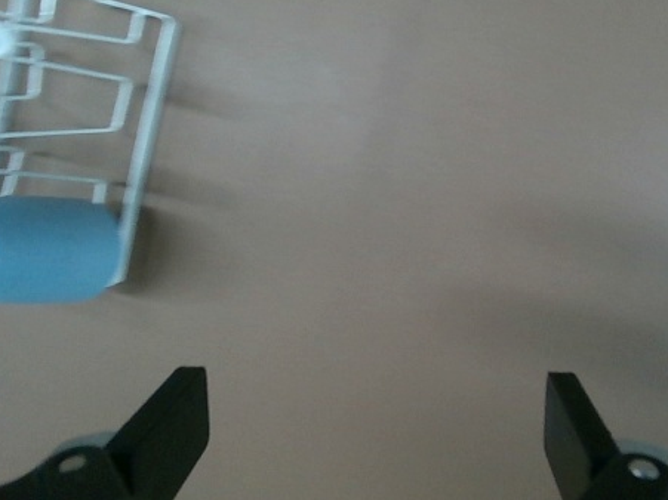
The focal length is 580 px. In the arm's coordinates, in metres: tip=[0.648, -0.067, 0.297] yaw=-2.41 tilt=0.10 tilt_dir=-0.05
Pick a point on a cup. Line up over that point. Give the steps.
Cup: pixel (27, 250)
Spot straight below the gripper: (427, 258)
Offset right in the picture ≈ -0.236 m
Offset up in the picture ≈ 0.026 m
Picture right, in the arm's axes = (cos(yaw), sin(yaw)) = (cos(-2.41), sin(-2.41)) = (-0.744, -0.668)
Picture up, in the arm's axes = (-sin(yaw), cos(yaw)) = (0.668, -0.744)
Move = offset right · picture right + offset up · picture up = -0.236 · (-0.744, -0.668) + 0.026 · (0.668, -0.744) = (0.193, 0.138) m
New position = tip + move = (0.648, -0.067) + (0.193, 0.138) = (0.841, 0.071) m
Length of the move = √(0.193² + 0.138²) = 0.237 m
Lined up to begin with (within 0.02 m)? 0.237 ≥ 0.02, so no
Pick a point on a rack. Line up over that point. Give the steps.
Rack: pixel (113, 107)
Spot straight below the gripper: (427, 258)
Offset right in the picture ≈ -0.257 m
Offset up in the picture ≈ 0.128 m
Picture right, in the arm's axes = (cos(yaw), sin(yaw)) = (cos(-2.41), sin(-2.41)) = (-0.744, -0.668)
Picture up, in the arm's axes = (-sin(yaw), cos(yaw)) = (0.668, -0.744)
Move = offset right · picture right + offset up · picture up = -0.257 · (-0.744, -0.668) + 0.128 · (0.668, -0.744) = (0.277, 0.076) m
New position = tip + move = (0.648, -0.067) + (0.277, 0.076) = (0.925, 0.009) m
Length of the move = √(0.277² + 0.076²) = 0.287 m
Lined up to begin with (within 0.02 m)? 0.287 ≥ 0.02, so no
